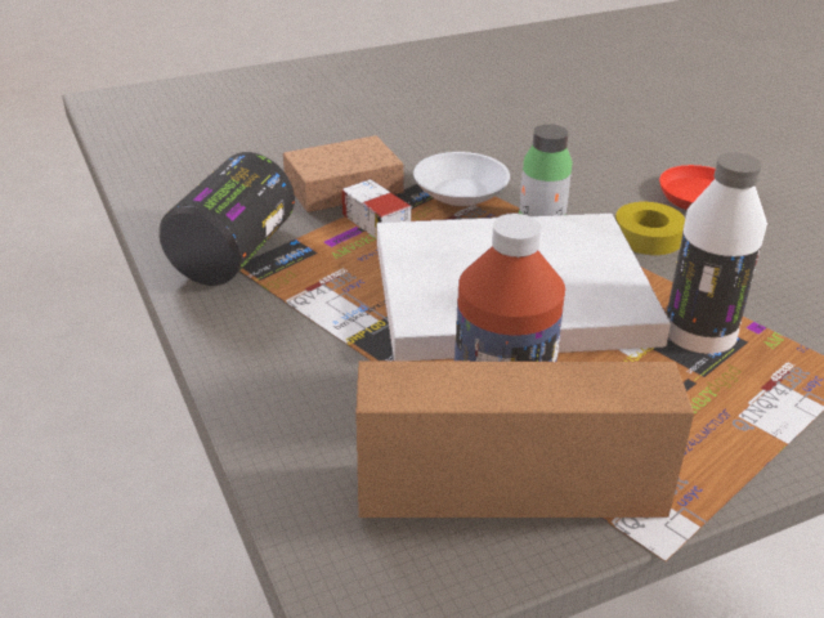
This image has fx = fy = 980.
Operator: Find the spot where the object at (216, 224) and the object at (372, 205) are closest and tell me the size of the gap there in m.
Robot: 0.050
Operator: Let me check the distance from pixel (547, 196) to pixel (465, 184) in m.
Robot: 0.111
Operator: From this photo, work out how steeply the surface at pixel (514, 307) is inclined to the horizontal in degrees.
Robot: 53
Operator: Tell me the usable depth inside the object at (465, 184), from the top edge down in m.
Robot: 0.019
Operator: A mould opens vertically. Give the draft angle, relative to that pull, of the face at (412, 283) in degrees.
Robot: 90
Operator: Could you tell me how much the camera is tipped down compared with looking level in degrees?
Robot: 36
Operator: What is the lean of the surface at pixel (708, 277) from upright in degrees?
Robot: 0
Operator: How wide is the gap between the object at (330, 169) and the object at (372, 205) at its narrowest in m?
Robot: 0.009
